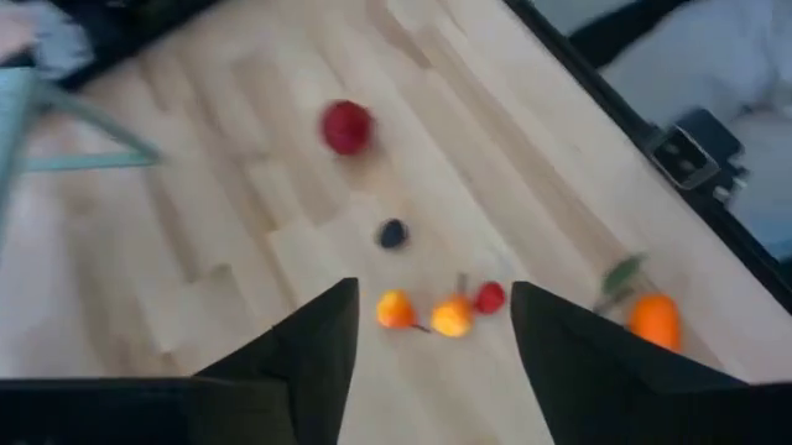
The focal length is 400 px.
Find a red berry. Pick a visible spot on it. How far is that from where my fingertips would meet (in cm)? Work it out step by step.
Where the fingertips would meet: pixel (436, 296), depth ≈ 11.0 cm
Red berry: pixel (491, 297), depth ≈ 30.8 cm
Ahead = object depth - fingertip depth = 30.8 - 11.0 = 19.8 cm
Right of the fingertips ≈ 6.1 cm
Down from the fingertips ≈ 3.6 cm
Total distance = √(ahead² + right² + down²) = √(19.8² + 6.1² + 3.6²) = 21.0 cm
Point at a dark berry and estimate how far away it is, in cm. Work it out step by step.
Pixel: (392, 233)
Edge pixels: (381, 247), (403, 224)
Size in the image = √((403 - 381)² + (247 - 224)²) = 32 px
Physical size ≈ 2.7 cm
Distance = focal length · physical size / size in the image = 400 · 2.7 / 32 = 33.8 cm
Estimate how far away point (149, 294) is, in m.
0.370
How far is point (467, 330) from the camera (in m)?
0.322
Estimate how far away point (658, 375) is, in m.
0.059
